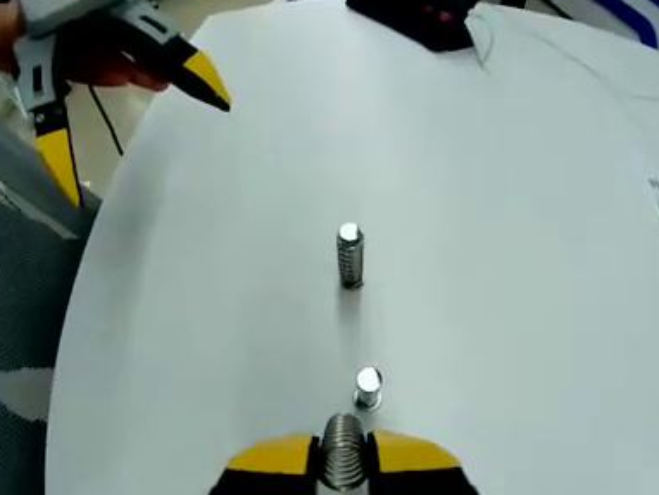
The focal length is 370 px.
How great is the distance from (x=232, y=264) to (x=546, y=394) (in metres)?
0.236

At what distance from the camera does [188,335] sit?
0.232 meters

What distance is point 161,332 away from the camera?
234mm

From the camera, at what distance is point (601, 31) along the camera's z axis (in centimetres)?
51.3

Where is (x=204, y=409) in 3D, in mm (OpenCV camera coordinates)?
(-80, 101, 203)

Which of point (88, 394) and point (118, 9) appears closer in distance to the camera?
point (118, 9)

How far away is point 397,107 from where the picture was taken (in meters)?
0.347

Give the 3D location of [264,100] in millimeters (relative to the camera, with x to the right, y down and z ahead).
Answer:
(-71, -159, 368)

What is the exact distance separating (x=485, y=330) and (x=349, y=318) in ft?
0.299

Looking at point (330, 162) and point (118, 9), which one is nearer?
point (118, 9)

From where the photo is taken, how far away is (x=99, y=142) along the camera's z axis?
168.8 centimetres

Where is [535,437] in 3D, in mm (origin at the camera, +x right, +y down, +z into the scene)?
(128, 117, 177)

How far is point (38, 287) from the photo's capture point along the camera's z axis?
0.262 meters

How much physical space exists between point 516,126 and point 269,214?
263 millimetres

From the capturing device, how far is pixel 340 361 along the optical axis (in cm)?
21.6

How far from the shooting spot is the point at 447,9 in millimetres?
387

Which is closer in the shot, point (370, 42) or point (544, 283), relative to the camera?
point (544, 283)

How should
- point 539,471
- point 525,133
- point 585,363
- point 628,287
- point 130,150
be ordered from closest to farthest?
1. point 539,471
2. point 585,363
3. point 628,287
4. point 525,133
5. point 130,150

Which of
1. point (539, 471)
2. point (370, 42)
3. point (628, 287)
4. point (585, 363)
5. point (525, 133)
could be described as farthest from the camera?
point (370, 42)

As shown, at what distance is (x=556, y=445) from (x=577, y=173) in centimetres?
25.1

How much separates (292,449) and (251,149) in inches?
11.23

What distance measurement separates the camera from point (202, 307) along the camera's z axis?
0.242 metres

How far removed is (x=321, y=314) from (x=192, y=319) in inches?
3.59
